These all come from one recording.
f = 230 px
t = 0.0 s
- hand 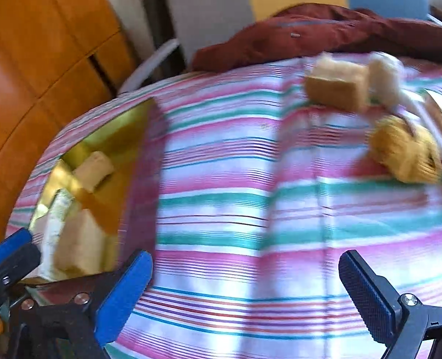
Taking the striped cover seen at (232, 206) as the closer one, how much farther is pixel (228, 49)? 13.1 cm.
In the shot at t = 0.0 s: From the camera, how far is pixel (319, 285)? 14.2 cm.
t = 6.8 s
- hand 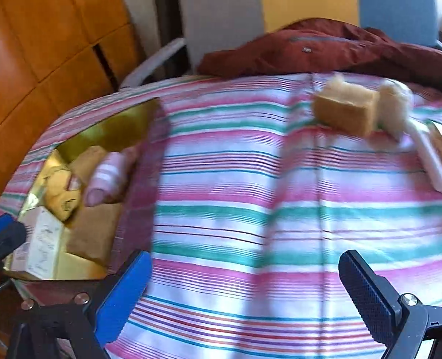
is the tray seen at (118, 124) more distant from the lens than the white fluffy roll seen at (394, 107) Yes.
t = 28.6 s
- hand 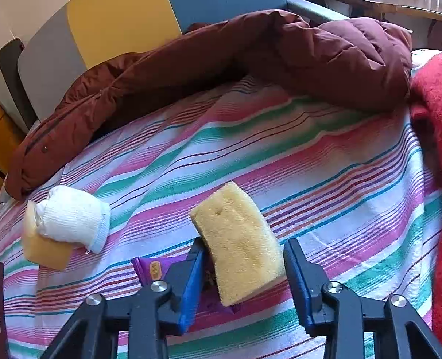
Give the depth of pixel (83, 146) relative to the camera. 30.5 cm.
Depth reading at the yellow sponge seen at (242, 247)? 9.7 cm.
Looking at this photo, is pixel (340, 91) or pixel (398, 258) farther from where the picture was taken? Pixel (340, 91).
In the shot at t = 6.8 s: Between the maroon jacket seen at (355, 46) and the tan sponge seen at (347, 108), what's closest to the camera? The tan sponge.
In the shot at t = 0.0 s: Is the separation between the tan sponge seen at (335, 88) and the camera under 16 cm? No.
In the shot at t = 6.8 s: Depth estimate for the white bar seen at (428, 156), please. 16.4 cm.
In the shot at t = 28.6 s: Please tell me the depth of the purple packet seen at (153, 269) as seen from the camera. 13.6 cm.
